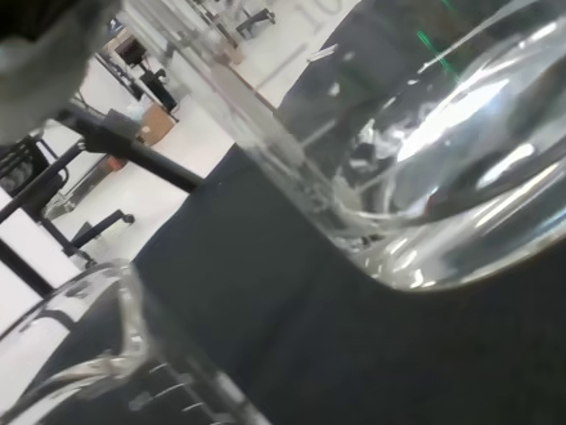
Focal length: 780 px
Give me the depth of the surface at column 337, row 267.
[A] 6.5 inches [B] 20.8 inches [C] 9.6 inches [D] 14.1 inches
D

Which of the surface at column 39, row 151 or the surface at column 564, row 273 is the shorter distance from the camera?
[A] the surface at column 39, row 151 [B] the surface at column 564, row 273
B

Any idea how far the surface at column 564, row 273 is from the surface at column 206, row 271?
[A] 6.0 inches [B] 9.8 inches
B

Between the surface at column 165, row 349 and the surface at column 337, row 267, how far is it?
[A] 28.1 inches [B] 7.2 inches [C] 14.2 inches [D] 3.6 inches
B

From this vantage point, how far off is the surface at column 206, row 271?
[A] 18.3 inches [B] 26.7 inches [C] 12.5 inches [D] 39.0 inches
A

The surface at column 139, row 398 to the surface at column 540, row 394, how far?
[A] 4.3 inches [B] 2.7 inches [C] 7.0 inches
A

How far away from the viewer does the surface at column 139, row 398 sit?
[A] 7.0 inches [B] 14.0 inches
A

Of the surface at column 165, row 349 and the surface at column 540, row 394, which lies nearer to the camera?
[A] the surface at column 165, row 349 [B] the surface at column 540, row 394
A

